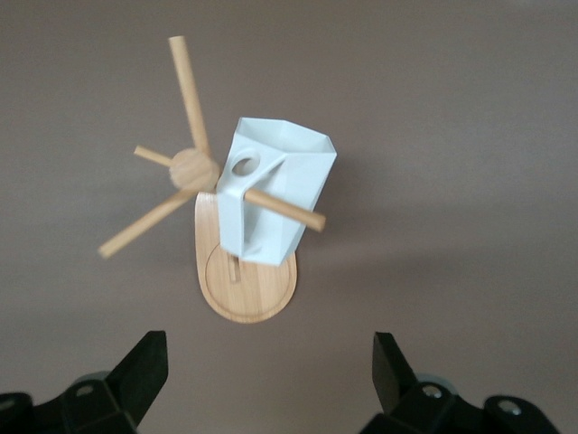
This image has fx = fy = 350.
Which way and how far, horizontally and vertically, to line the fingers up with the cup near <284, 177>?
Correction is 5 mm to the right and 85 mm up.

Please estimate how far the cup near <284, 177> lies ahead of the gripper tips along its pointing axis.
83 mm in the pointing direction.

